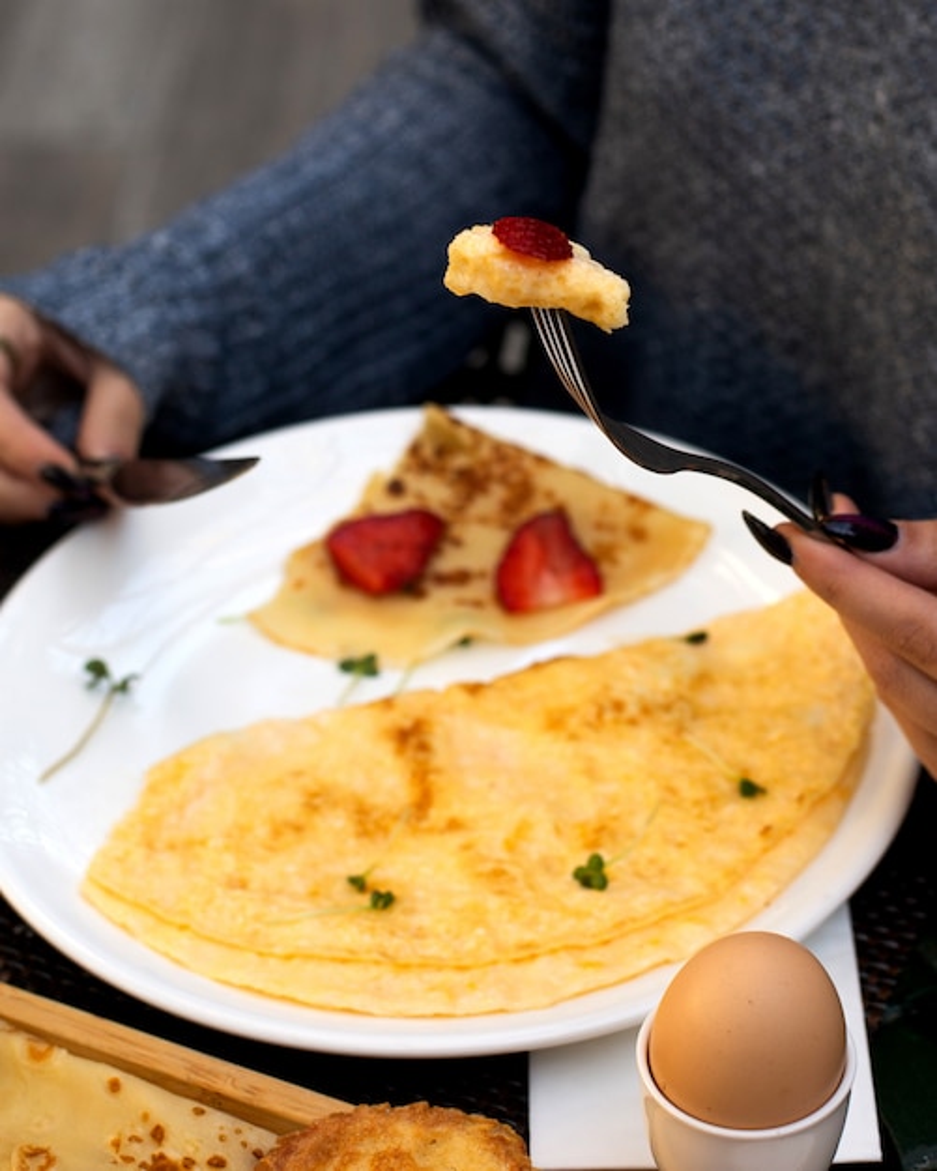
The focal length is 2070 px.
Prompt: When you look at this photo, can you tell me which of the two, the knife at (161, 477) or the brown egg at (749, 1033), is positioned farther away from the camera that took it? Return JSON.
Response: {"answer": "knife"}

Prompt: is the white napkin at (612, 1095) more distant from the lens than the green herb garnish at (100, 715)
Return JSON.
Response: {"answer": false}

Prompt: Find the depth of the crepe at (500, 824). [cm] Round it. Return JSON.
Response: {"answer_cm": 63}

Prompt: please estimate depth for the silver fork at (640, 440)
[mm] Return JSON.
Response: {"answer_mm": 518}

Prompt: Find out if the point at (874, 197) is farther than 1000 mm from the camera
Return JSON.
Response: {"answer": false}

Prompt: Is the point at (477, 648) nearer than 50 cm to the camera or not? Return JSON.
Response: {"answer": false}

